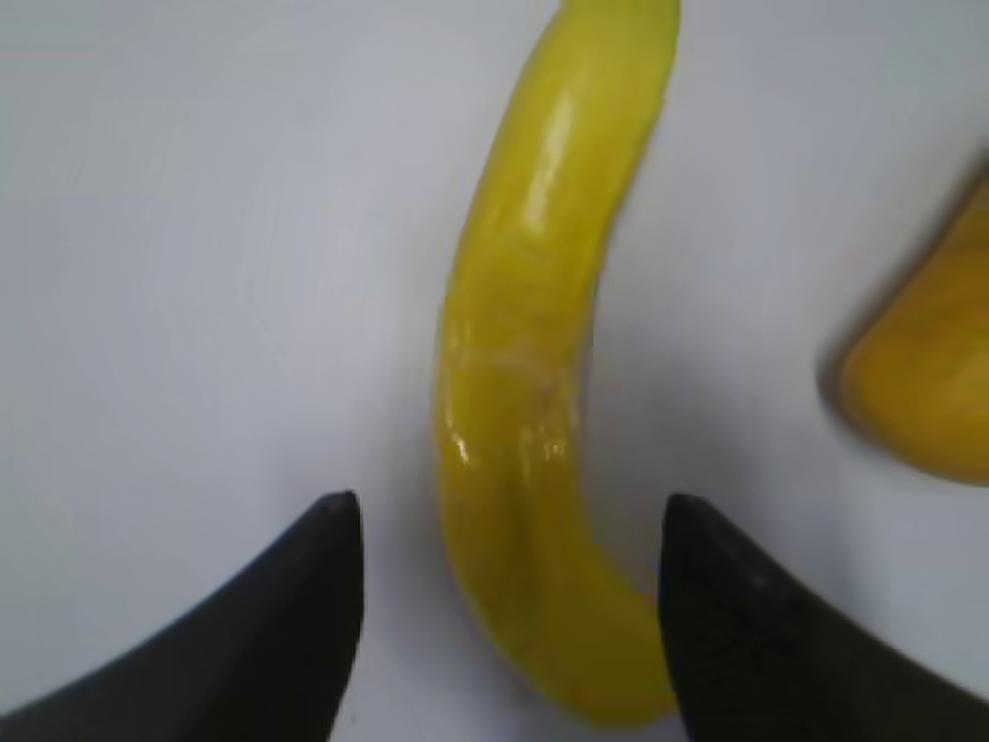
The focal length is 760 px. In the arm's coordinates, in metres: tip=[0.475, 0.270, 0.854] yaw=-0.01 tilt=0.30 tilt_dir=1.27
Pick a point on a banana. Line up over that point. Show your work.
Banana: pixel (533, 387)
Where the gripper would land: (489, 480)
Error right in the picture ≈ 0.010 m
Error up in the picture ≈ 0.019 m
Picture right, in the arm's axes = (cos(yaw), sin(yaw)) = (cos(-0.01), sin(-0.01)) = (1.000, -0.010)
Picture up, in the arm's axes = (-sin(yaw), cos(yaw)) = (0.010, 1.000)
Move = error right * picture right + error up * picture up = 0.010 * (1.000, -0.010) + 0.019 * (0.010, 1.000) = (0.010, 0.019) m
New position = tip + move = (0.475, 0.270) + (0.010, 0.019) = (0.485, 0.289) m
Distance to move = sqrt(0.010^2 + 0.019^2) = 0.021 m
Lined up to begin with (within 0.02 m)? 0.021 >= 0.02, so no
